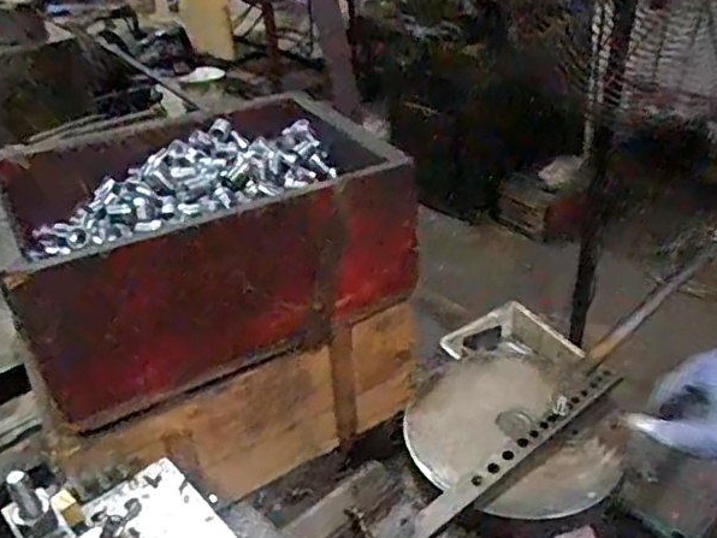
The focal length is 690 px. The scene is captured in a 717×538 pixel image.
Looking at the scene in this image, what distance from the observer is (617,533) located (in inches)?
25.61

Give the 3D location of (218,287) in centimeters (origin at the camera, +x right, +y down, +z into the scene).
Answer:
(-11.7, 1.5, 58.4)

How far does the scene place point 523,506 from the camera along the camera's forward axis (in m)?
0.52

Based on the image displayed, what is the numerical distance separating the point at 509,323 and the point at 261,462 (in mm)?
372

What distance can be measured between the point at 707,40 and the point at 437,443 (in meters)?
1.45

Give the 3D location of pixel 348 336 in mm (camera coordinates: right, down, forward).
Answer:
(-10, 67, 689)

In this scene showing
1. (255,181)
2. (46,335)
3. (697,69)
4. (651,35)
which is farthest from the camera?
(697,69)

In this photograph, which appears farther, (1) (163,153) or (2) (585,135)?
(2) (585,135)

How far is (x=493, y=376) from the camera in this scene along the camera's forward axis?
62.7 cm

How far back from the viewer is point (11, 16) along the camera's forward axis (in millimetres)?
1127

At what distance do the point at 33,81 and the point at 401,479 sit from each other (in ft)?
3.04

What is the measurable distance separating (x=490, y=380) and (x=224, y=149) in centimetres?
36.8

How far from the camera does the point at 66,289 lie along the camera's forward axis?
52.4 cm

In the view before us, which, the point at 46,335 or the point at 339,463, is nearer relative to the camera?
the point at 46,335

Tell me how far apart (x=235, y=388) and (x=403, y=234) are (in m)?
0.21

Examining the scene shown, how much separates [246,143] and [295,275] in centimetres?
19.8

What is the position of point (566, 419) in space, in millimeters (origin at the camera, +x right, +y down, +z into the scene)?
(173, 125, 562)

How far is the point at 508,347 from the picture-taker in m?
0.86

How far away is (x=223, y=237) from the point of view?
0.56 meters

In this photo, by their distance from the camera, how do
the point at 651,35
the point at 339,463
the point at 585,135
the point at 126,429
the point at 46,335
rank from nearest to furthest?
the point at 46,335, the point at 126,429, the point at 339,463, the point at 585,135, the point at 651,35

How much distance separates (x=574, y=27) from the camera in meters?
1.47

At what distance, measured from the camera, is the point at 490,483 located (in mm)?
523

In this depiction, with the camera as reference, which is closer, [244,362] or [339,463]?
[244,362]
